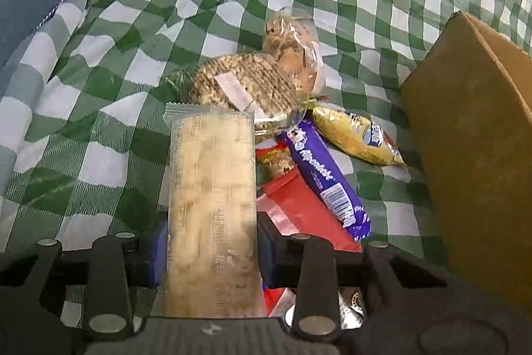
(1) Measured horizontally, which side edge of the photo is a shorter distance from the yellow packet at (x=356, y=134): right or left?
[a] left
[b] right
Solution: [b]
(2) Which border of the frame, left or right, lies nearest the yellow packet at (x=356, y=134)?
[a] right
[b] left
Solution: [a]
